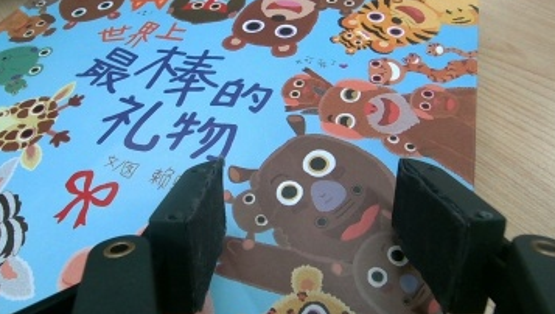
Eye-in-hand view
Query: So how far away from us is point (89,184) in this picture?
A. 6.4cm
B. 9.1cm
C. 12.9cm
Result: C. 12.9cm
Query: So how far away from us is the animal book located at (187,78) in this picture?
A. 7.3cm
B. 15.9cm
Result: B. 15.9cm
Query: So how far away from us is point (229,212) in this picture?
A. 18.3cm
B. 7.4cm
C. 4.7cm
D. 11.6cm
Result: D. 11.6cm
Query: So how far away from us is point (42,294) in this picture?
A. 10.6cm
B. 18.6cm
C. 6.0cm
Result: A. 10.6cm
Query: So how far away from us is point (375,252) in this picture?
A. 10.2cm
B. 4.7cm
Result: A. 10.2cm
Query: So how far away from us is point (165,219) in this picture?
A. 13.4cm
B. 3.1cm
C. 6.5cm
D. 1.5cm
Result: C. 6.5cm
